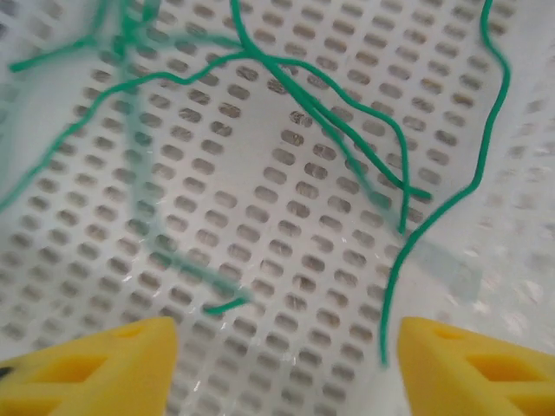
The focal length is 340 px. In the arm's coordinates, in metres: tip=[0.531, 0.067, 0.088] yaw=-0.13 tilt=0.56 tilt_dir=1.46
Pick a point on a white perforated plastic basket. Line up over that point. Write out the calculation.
White perforated plastic basket: at (263, 201)
Going straight down, the gripper lands at: (288, 302)
Error right in the picture: about -0.011 m
Error up in the picture: about 0.045 m
Picture right, in the arm's axes = (cos(yaw), sin(yaw)) = (cos(-0.13), sin(-0.13)) = (0.992, -0.130)
Picture up, in the arm's axes = (-sin(yaw), cos(yaw)) = (0.130, 0.992)
Move = error right * picture right + error up * picture up = -0.011 * (0.992, -0.130) + 0.045 * (0.130, 0.992) = (-0.005, 0.046) m
Target = tip + move = (0.531, 0.067) + (-0.005, 0.046) = (0.526, 0.113) m
Length of the move = sqrt((-0.005)^2 + 0.046^2) = 0.046 m
Already lined up (within 0.02 m)? 0.046 >= 0.02, so no
